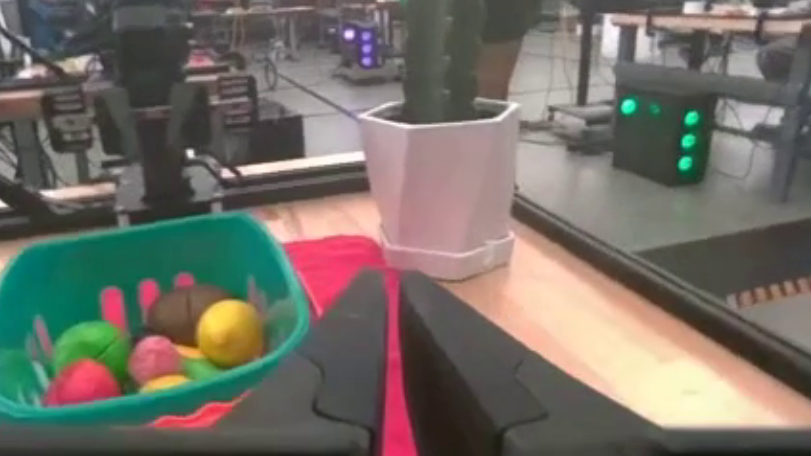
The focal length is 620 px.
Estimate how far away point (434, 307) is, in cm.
9.1
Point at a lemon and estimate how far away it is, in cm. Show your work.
Location: (231, 322)
Edges: (198, 333), (261, 333)
Span in pixels = 261 − 198 = 63 px
True span ≈ 4.0 cm
Depth = focal length × true span ÷ span in pixels = 620 × 4.0 ÷ 63 = 39.4 cm
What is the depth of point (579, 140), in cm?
433.1
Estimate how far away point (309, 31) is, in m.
4.951
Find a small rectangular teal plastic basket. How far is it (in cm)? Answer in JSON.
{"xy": [68, 274], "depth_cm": 43.7}
